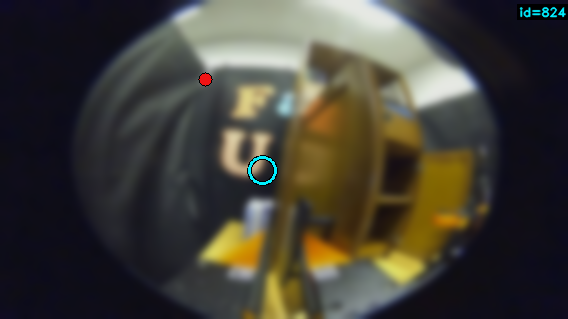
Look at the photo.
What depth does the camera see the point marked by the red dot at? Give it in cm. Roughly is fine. The point marked by the red dot sits about 91 centimeters away.
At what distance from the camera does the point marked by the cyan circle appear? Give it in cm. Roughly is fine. Approximately 88 centimeters.
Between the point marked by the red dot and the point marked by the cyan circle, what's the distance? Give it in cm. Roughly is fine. My estimate is 103 centimeters.
